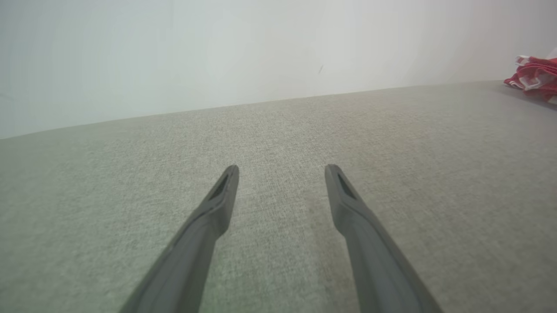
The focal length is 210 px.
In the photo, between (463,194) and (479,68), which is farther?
(479,68)

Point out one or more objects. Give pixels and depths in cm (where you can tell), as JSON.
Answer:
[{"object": "garment", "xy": [535, 78]}, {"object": "pale wall", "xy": [261, 51], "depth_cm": 41.7}]

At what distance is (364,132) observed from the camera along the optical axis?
0.20m

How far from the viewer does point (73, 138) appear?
22.4 cm

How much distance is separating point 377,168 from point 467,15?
61.1 cm

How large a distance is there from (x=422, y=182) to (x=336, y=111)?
13.3 cm

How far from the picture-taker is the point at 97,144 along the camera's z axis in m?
0.20

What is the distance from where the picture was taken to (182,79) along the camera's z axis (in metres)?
0.41

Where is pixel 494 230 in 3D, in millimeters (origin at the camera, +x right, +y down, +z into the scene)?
(122, 37, 114)

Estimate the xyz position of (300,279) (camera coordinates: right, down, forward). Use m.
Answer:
(0.010, 0.052, 0.096)

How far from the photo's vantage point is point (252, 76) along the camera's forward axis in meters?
0.44

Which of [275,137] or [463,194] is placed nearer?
[463,194]

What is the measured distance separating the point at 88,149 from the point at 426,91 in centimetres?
43.1

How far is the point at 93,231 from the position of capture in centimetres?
11.7

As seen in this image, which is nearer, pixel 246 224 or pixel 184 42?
pixel 246 224

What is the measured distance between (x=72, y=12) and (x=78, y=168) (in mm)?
326

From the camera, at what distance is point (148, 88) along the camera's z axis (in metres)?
0.40

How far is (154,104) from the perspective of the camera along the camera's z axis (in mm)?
420
